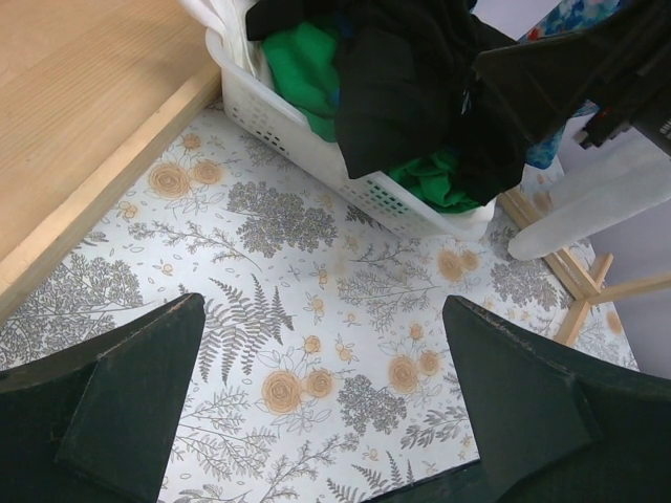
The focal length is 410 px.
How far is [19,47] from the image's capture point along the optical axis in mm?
386

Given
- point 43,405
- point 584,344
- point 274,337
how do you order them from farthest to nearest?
point 584,344, point 274,337, point 43,405

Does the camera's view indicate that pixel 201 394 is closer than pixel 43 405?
No

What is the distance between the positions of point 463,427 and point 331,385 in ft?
0.591

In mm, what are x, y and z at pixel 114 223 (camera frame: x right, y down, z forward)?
(-195, -29, 376)

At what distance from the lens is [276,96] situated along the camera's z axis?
1.241 ft

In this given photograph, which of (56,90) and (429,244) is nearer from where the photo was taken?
(56,90)

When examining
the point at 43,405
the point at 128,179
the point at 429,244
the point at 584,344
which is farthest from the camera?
the point at 584,344

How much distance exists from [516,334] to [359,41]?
0.321 metres

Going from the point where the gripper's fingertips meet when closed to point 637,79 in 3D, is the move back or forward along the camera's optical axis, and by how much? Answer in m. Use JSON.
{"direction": "forward", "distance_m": 0.075}

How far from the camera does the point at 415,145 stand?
376 millimetres

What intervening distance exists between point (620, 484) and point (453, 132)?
1.270 ft

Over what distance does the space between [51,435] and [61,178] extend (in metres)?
0.365

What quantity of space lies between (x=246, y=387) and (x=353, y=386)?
115mm

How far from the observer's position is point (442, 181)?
0.423 meters

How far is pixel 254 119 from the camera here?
436mm

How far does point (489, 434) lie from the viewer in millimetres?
109

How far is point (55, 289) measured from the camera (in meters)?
0.337

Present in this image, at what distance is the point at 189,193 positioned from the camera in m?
0.420

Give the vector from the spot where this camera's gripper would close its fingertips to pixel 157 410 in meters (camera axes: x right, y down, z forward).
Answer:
(-0.045, 0.024, -0.039)

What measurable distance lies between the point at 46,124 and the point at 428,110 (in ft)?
1.137

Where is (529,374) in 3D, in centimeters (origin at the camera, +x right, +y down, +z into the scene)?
(4.4, 2.6, 8.7)

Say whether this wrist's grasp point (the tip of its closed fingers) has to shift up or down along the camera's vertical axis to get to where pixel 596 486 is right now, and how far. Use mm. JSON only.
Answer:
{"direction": "down", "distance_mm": 22}

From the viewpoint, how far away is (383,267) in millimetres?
505

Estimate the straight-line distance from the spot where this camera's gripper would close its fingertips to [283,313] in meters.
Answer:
0.281

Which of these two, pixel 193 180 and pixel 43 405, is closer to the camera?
pixel 43 405

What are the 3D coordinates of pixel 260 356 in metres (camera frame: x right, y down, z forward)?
(-0.064, 0.098, 0.397)
